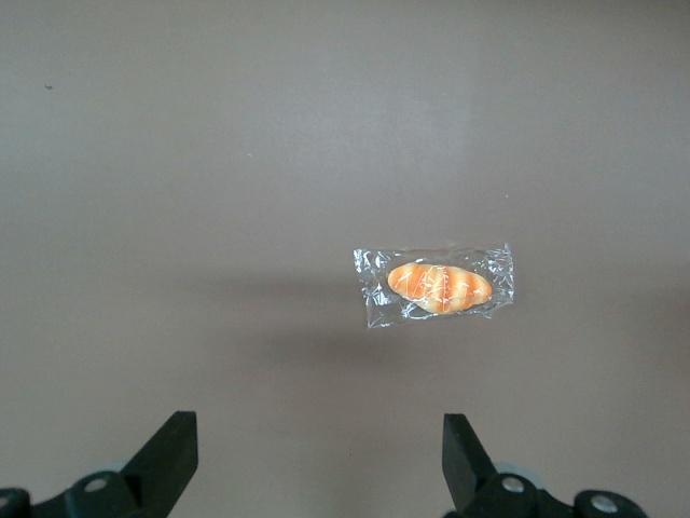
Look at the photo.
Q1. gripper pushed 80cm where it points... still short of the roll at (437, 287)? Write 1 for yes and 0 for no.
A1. 0

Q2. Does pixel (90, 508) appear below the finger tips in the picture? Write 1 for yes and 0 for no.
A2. 1.

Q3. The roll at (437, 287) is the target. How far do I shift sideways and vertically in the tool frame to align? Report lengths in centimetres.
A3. Move 12.5cm right and 3.5cm down.

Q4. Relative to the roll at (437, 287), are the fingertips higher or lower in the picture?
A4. The fingertips are lower in the picture.

